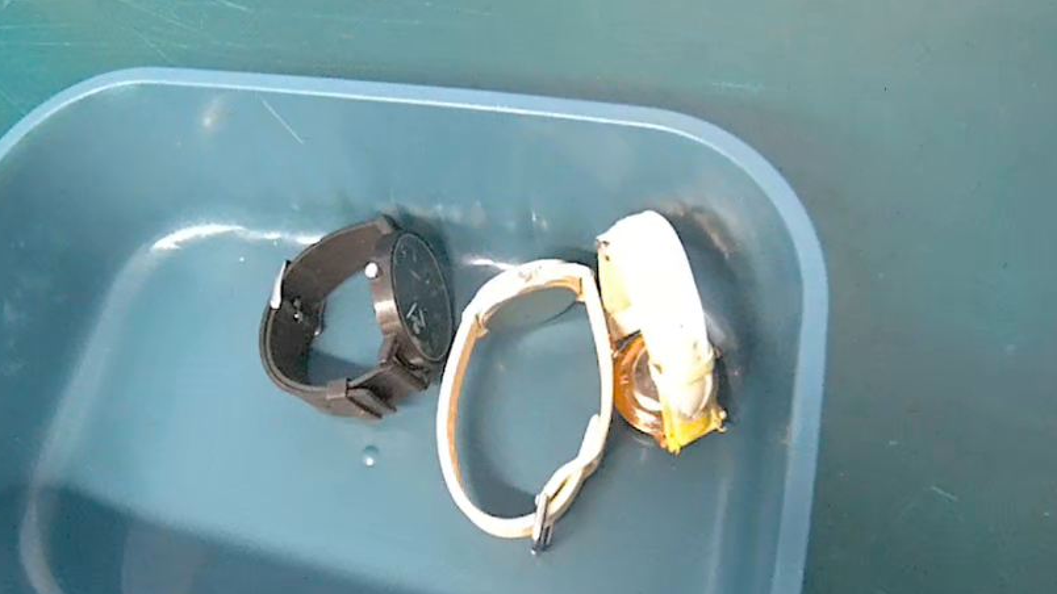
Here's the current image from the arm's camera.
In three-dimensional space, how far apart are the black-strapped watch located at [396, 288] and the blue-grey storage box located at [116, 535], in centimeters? About 11.9 centimeters.
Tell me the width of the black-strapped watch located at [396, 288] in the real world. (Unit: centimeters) About 6.0 centimeters.
